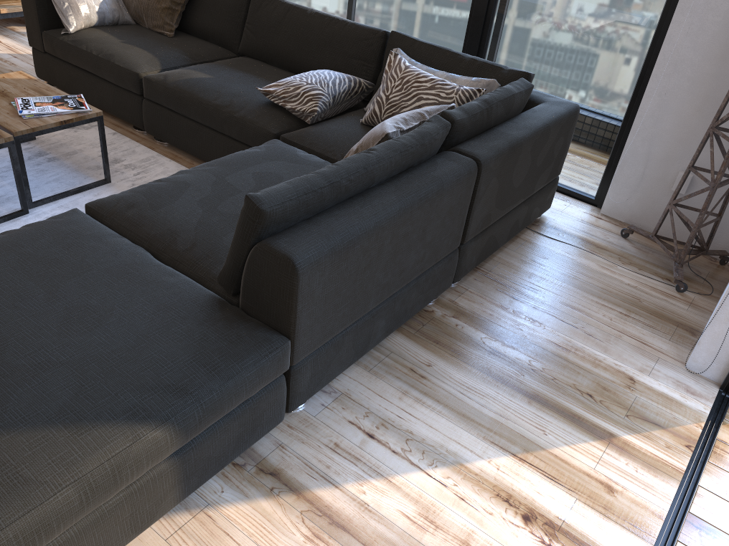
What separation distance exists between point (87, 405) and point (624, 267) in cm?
238

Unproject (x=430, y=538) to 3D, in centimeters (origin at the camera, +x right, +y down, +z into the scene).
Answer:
(17, 69, 165)

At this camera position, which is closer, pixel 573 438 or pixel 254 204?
pixel 254 204

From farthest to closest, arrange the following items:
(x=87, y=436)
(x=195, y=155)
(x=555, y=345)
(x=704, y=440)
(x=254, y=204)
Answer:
(x=195, y=155), (x=555, y=345), (x=704, y=440), (x=254, y=204), (x=87, y=436)

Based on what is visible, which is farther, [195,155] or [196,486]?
[195,155]

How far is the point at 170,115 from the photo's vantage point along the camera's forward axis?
3257 mm

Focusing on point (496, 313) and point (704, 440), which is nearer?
point (704, 440)

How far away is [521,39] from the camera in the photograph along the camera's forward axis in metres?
3.34

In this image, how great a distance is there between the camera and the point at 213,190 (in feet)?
7.46

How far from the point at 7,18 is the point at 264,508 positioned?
4913mm

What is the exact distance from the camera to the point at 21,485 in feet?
4.06

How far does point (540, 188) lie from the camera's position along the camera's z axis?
117 inches

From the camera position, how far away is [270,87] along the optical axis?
3.02 m

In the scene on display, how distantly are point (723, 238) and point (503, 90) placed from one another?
4.47 feet

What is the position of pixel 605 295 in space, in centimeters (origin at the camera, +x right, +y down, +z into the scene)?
(103, 10, 271)

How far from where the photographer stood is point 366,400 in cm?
203

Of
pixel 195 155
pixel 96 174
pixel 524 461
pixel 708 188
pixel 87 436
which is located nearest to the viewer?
pixel 87 436

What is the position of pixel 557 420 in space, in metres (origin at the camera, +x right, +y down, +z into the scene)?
(0.63, 0.48, 2.05)

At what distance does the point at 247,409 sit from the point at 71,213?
38.3 inches

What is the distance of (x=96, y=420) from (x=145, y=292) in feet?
1.55

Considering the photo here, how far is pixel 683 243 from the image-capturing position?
3.00m

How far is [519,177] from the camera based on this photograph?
2.66 meters

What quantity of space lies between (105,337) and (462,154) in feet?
4.50
